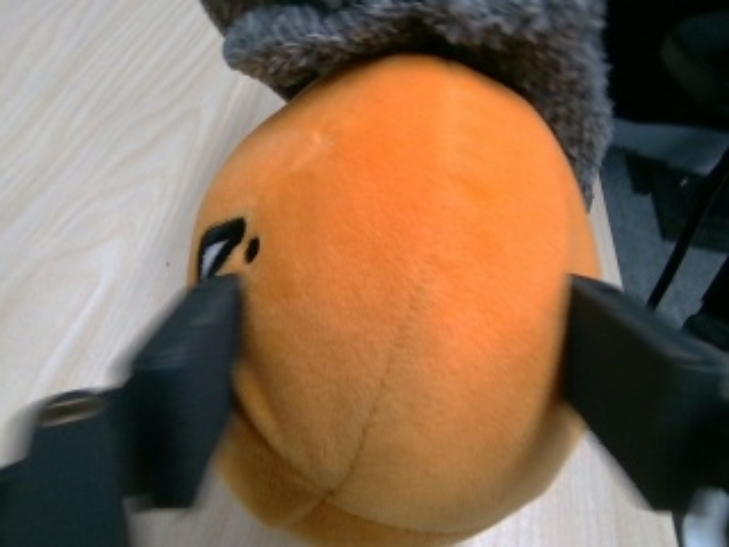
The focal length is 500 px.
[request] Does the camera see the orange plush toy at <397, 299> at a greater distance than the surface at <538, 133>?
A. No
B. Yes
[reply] A
